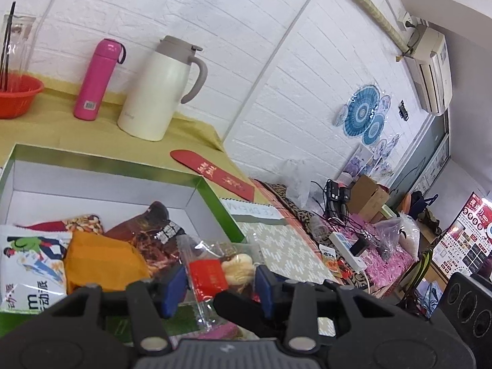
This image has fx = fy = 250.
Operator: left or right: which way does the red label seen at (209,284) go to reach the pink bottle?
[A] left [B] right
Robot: [A] left
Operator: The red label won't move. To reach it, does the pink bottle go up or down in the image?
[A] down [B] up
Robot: [A] down
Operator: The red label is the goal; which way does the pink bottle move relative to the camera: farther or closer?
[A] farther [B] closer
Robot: [B] closer
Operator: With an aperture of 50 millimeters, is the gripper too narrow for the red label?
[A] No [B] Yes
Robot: [A] No
